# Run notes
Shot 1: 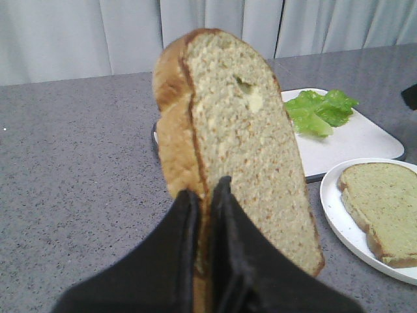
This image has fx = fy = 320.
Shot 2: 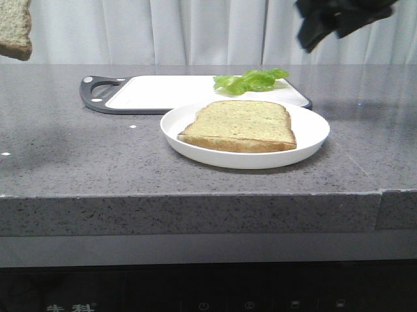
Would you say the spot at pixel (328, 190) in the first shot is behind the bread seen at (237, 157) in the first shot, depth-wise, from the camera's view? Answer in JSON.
{"estimate": true}

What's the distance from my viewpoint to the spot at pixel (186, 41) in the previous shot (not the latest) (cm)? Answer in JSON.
{"estimate_cm": 12.8}

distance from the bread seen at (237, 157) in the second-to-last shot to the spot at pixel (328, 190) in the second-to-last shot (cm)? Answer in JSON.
{"estimate_cm": 29.3}

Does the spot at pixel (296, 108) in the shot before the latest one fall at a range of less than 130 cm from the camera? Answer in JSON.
{"estimate": true}

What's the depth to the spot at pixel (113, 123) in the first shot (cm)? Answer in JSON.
{"estimate_cm": 53.3}

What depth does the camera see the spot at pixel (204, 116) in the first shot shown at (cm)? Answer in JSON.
{"estimate_cm": 12.4}

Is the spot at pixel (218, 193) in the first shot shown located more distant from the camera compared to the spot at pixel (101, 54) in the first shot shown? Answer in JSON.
{"estimate": false}

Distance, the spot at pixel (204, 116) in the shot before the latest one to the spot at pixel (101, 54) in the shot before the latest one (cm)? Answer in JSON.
{"estimate_cm": 61.6}

